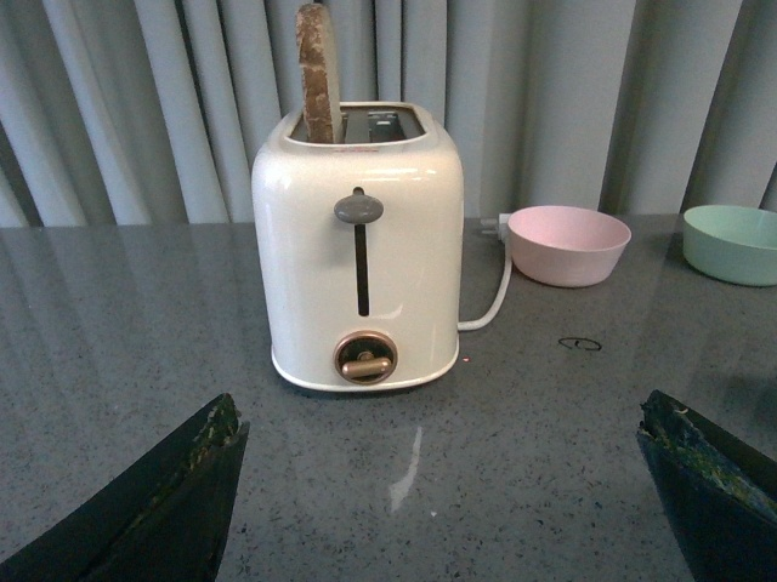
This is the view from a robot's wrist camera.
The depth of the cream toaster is 225 millimetres.
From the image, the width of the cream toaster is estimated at 116 millimetres.
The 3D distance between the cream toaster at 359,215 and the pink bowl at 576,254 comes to 271 millimetres.
